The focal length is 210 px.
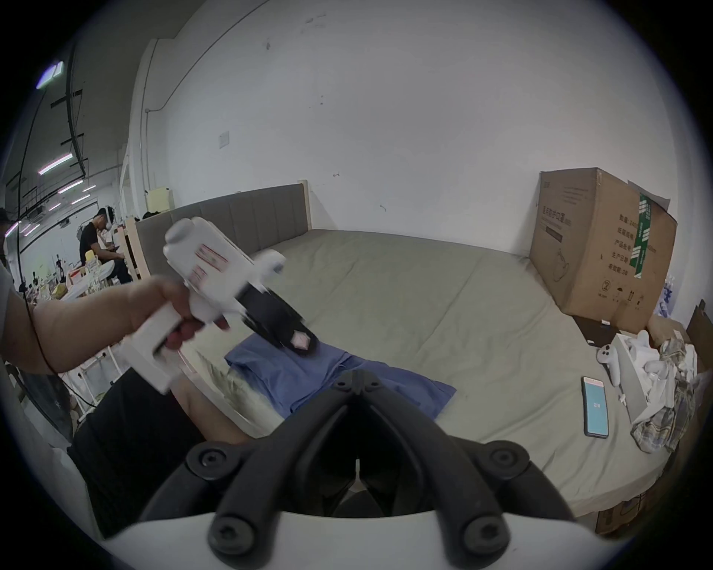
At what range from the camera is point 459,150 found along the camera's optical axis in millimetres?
893

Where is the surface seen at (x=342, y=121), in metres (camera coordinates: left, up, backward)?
(0.087, 1.052, -1.089)

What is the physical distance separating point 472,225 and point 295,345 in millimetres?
1157

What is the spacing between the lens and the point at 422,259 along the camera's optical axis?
89.4cm

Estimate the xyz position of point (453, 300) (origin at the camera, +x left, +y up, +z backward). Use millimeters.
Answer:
(-301, -46, -607)

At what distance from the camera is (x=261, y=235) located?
115.5 centimetres

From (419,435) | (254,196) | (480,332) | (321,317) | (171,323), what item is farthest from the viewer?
(254,196)

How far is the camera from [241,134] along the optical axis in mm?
1445

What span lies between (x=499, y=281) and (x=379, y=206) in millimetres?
852

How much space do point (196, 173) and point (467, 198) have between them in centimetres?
310.3

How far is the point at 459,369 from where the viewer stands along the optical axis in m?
0.38

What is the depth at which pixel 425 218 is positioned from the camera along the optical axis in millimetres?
1164

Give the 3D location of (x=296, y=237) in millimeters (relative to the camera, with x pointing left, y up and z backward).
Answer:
(401, 322, -1353)

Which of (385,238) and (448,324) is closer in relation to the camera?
(448,324)

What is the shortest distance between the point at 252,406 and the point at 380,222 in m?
1.22

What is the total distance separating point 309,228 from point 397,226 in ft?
2.22

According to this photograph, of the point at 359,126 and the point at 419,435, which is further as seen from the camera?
the point at 359,126

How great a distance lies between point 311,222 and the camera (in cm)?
155.3

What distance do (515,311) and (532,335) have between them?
0.11m

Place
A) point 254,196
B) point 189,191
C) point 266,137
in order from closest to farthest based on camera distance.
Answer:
point 254,196 < point 266,137 < point 189,191

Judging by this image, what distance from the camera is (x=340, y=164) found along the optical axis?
4.090 ft

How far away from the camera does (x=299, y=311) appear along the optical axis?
0.59 meters
